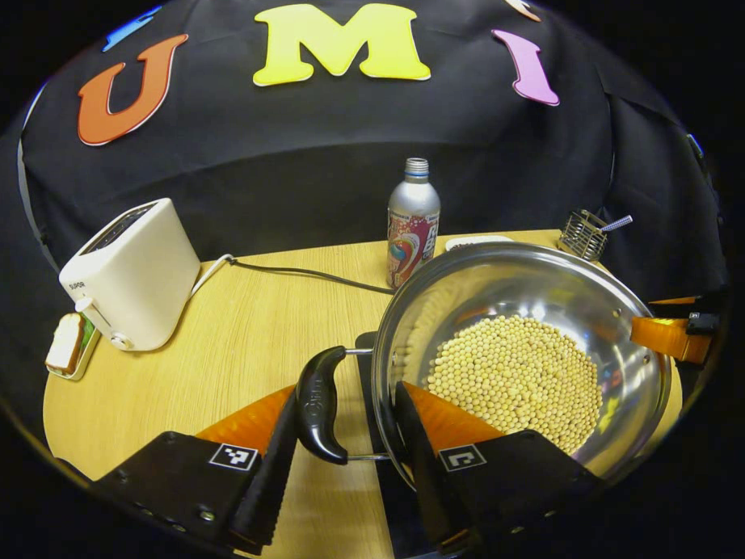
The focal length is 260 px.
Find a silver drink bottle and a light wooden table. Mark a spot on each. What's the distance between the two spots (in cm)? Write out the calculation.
Silver drink bottle: pixel (412, 223), depth ≈ 28.9 cm
Light wooden table: pixel (229, 348), depth ≈ 28.2 cm
Offset in the image plane ≈ 28.0 cm
Depth offset = 28.9 - 28.2 = 0.7 cm
Straight-line distance = √(offset in the image plane² + depth offset²) = √(28.0² + 0.7²) = 28.0 cm
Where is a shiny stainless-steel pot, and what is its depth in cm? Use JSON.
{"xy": [488, 283], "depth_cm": 21.0}
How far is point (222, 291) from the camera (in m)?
0.369
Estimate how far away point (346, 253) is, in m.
0.440
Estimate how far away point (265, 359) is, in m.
0.270
